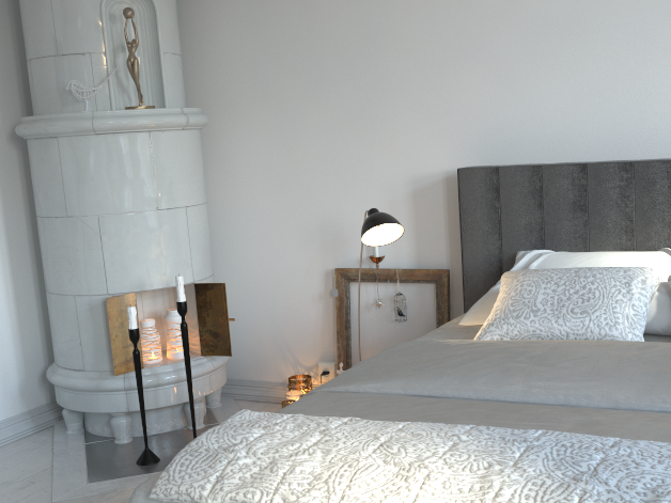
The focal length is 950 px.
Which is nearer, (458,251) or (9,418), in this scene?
(458,251)

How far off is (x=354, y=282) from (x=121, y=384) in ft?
3.48

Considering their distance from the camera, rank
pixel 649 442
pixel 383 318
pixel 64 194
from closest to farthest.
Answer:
pixel 649 442 < pixel 64 194 < pixel 383 318

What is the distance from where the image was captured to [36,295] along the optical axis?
4.27m

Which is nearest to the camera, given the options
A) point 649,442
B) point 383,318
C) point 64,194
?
point 649,442

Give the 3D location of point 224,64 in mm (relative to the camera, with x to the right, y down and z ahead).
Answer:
(-486, -825, 4273)

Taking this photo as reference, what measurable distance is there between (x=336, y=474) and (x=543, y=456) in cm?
38

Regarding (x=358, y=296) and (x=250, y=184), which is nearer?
(x=358, y=296)

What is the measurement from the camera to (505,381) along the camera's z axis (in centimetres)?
230

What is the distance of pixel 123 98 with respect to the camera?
391 centimetres

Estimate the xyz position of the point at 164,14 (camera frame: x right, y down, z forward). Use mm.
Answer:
(-688, -953, 3913)

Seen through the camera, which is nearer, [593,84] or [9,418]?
[593,84]

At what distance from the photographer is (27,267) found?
166 inches

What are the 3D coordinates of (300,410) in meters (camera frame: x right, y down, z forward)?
(-0.09, 0.40, 2.35)

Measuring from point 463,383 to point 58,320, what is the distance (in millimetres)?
2173

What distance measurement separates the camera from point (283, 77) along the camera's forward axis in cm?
413

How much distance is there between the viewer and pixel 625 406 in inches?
84.1

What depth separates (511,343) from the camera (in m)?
2.62

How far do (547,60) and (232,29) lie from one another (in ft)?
4.70

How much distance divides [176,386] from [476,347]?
1.69m

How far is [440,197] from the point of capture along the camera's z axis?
152 inches

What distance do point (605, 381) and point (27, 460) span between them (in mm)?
2518

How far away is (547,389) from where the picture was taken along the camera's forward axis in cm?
223
